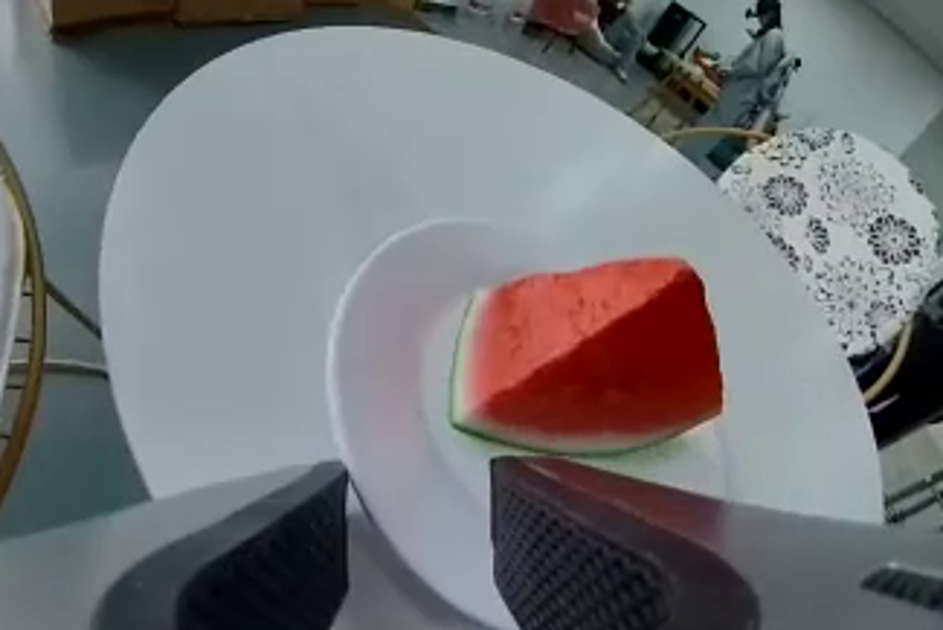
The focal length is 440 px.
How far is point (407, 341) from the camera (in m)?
0.155
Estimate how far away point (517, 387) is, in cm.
13.5
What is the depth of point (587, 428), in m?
0.141
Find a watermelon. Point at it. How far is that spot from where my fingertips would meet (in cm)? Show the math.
Where the fingertips would meet: pixel (451, 453), depth: about 11.0 cm
Watermelon: pixel (593, 358), depth: about 12.7 cm
Forward = object depth - fingertip depth = 12.7 - 11.0 = 1.7 cm
Right of the fingertips: about 4.5 cm
Down from the fingertips: about -2.1 cm
Distance = sqrt(forward^2 + right^2 + down^2) = sqrt(1.7^2 + 4.5^2 + (-2.1)^2) = 5.2 cm
